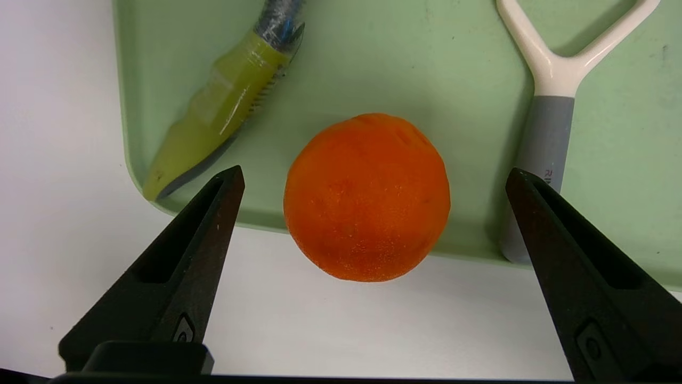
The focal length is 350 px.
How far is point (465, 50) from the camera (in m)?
0.18
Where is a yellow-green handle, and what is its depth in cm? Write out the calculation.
Pixel: (224, 112)
Edge pixels: (188, 106), (233, 138)
Size in pixels = sqrt((233 - 188)**2 + (138 - 106)**2) = 55 px
Actual size ~ 2.9 cm
Distance from the camera = focal length * actual size / size in pixels = 350 * 2.9 / 55 = 18.5 cm
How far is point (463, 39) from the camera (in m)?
0.17
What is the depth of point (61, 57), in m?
0.21
